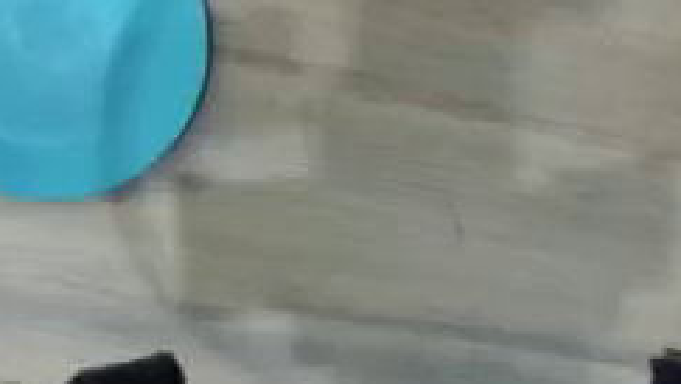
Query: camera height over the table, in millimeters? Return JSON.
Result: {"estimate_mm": 388}
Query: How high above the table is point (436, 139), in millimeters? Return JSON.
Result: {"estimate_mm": 0}
